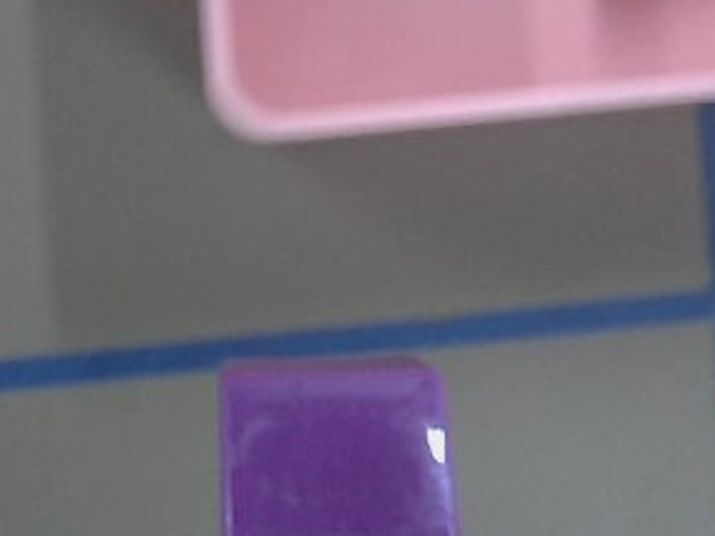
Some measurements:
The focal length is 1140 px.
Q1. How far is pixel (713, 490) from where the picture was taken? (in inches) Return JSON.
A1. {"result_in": 15.3}

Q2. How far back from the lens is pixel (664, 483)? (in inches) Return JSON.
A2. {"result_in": 15.2}

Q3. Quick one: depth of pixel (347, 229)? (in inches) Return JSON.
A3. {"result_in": 14.6}

